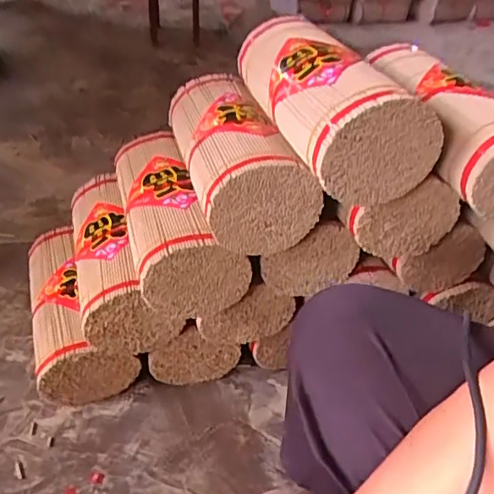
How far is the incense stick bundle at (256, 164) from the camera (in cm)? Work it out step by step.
Opposite edges: (177, 89), (296, 244)
Actual span ≈ 26.9 cm
Span in pixels = √((296 − 177)² + (244 − 89)²) = 195 px
Focal length ≈ 530 px
Distance = focal length × actual span ÷ span in pixels = 530 × 26.9 ÷ 195 = 73.1 cm
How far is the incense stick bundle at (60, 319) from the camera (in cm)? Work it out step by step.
Opposite edges: (38, 236), (119, 394)
Actual span ≈ 29.9 cm
Span in pixels = √((119 − 38)² + (394 − 236)²) = 178 px
Distance = focal length × actual span ÷ span in pixels = 530 × 29.9 ÷ 178 = 89.0 cm
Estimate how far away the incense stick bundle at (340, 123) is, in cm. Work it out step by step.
Opposite edges: (240, 47), (423, 181)
Actual span ≈ 28.1 cm
Span in pixels = √((423 − 240)² + (181 − 47)²) = 227 px
Distance = focal length × actual span ÷ span in pixels = 530 × 28.1 ÷ 227 = 65.6 cm
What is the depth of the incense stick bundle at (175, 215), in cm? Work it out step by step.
Opposite edges: (122, 145), (223, 310)
Actual span ≈ 28.3 cm
Span in pixels = √((223 − 122)² + (310 − 145)²) = 193 px
Distance = focal length × actual span ÷ span in pixels = 530 × 28.3 ÷ 193 = 77.7 cm
